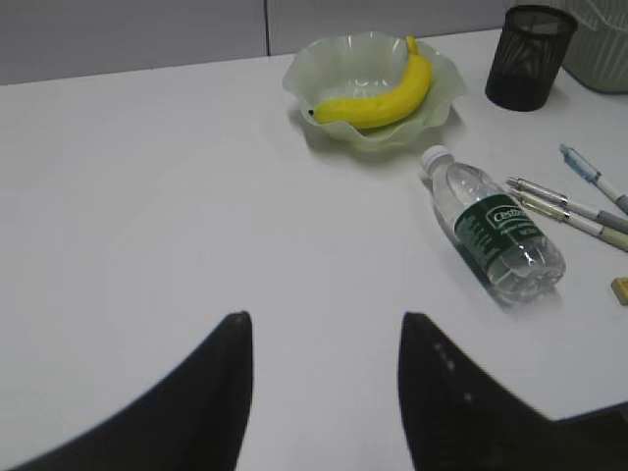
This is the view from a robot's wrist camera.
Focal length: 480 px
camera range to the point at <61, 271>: 17.2 inches
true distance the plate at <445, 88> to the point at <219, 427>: 21.6 inches
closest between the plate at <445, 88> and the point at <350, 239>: the point at <350, 239>
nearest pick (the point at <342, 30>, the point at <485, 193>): the point at <485, 193>
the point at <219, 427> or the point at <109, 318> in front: the point at <219, 427>
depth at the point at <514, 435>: 2.7 inches
